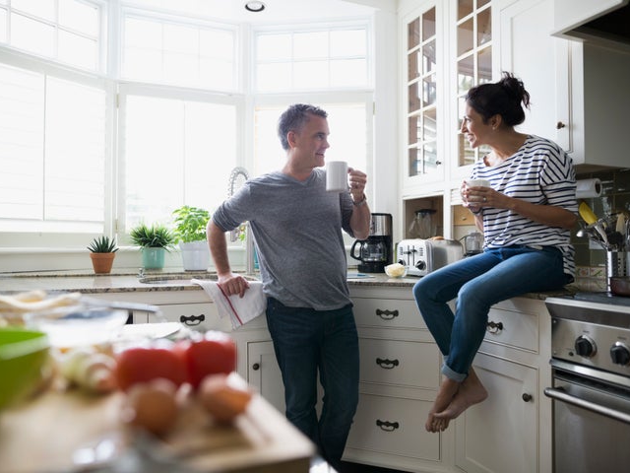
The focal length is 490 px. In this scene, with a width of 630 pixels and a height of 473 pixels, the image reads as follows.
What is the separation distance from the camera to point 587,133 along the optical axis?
6.25ft

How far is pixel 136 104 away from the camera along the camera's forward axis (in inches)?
112

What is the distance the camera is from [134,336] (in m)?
0.87

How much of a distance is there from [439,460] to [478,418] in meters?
0.32

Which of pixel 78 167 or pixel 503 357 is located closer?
pixel 503 357

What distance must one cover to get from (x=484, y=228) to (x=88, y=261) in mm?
2041

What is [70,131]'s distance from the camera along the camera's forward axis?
8.50 feet

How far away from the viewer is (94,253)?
2467mm

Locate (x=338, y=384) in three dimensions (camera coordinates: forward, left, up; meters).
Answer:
(1.99, -0.09, -0.60)

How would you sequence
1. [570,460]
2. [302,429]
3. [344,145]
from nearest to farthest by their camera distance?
[570,460] → [302,429] → [344,145]

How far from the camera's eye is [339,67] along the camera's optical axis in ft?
10.4

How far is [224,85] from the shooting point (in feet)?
10.2

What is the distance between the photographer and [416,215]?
2943 millimetres

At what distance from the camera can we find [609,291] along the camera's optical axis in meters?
1.76

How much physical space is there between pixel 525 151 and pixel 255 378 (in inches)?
56.8

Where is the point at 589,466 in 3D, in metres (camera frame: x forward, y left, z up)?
(1.58, -0.87, -0.73)

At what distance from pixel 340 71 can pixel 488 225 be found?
1.66 meters

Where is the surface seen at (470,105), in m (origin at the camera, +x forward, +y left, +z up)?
(1.94, -0.60, 0.51)

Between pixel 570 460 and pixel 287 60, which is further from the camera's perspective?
pixel 287 60

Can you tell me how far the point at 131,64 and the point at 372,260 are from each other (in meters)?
1.82

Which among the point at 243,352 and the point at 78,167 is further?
the point at 78,167

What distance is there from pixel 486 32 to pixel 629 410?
1.75m

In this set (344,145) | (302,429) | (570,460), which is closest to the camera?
(570,460)
